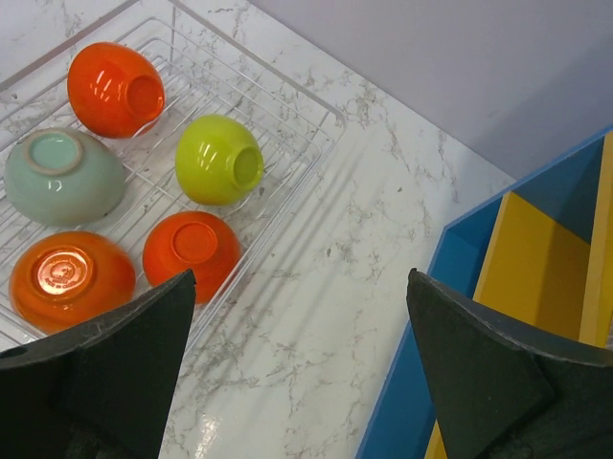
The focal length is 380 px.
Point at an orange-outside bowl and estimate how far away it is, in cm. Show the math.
Pixel: (194, 241)
Edge pixels: (147, 237), (232, 269)
Apparent size = √((232 - 147)² + (269 - 237)²) = 91 px
True size ≈ 9.8 cm
Depth = focal length · true size / apparent size = 380 · 9.8 / 91 = 40.9 cm
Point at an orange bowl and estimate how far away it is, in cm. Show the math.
Pixel: (116, 88)
Edge pixels: (77, 114), (149, 62)
Apparent size = √((149 - 77)² + (114 - 62)²) = 89 px
True size ≈ 10.0 cm
Depth = focal length · true size / apparent size = 380 · 10.0 / 89 = 42.7 cm
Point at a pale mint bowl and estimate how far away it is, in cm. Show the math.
Pixel: (64, 181)
Edge pixels: (64, 128), (64, 226)
Apparent size = 226 - 128 = 98 px
True size ≈ 10.5 cm
Depth = focal length · true size / apparent size = 380 · 10.5 / 98 = 40.7 cm
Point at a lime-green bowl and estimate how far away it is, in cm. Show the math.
Pixel: (217, 162)
Edge pixels: (219, 115), (219, 205)
Apparent size = 205 - 115 = 90 px
True size ≈ 10.3 cm
Depth = focal length · true size / apparent size = 380 · 10.3 / 90 = 43.5 cm
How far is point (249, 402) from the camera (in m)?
0.43
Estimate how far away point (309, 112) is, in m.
0.62
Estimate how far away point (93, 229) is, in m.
0.45
